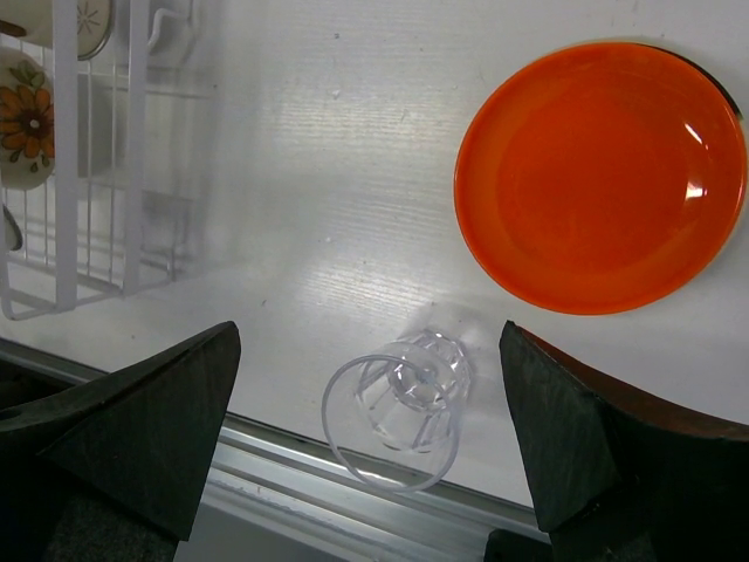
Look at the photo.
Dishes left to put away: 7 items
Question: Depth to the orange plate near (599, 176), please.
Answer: The z-distance from the camera to the orange plate near (599, 176) is 27.4cm.

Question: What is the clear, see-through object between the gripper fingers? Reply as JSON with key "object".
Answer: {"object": "drinking glass"}

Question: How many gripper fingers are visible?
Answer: Two

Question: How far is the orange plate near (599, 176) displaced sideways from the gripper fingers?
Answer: The lateral offset of the orange plate near (599, 176) from the gripper fingertips is 13.4cm right.

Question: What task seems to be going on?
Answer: Handling dishes near a rack

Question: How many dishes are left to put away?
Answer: 7 items

